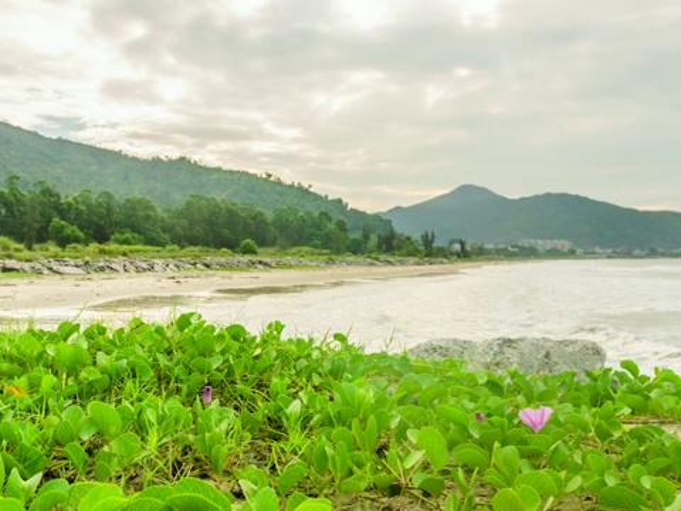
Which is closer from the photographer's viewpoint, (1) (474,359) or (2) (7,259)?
(1) (474,359)

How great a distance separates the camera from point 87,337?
290 centimetres

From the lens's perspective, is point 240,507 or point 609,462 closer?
point 240,507

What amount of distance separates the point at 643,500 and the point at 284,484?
0.91 metres

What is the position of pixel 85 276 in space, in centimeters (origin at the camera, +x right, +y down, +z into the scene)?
(-1046, 85, 2147)

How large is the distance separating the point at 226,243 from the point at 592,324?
5765 centimetres

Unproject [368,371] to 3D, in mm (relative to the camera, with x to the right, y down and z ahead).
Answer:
(144, 612, 2827)

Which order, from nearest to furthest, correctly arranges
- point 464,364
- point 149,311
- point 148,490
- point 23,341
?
point 148,490 → point 23,341 → point 464,364 → point 149,311

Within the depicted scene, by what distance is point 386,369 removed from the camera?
2.87 m

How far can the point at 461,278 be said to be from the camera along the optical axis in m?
34.6

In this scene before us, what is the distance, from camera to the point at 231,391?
2373mm

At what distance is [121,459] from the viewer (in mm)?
1515

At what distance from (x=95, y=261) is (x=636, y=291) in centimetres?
2446

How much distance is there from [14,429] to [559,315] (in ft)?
43.2

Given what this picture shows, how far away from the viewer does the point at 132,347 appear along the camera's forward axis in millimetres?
2568

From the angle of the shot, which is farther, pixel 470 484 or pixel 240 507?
pixel 470 484

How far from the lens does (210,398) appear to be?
221 cm

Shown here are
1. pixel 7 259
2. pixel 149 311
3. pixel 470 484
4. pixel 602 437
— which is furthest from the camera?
pixel 7 259

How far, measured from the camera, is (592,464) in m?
1.59

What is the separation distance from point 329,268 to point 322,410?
4351 cm

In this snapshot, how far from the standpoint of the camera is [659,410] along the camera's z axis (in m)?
2.83

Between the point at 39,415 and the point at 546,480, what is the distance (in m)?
1.62

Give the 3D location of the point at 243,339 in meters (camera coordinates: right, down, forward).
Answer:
(-0.53, 0.46, 2.87)
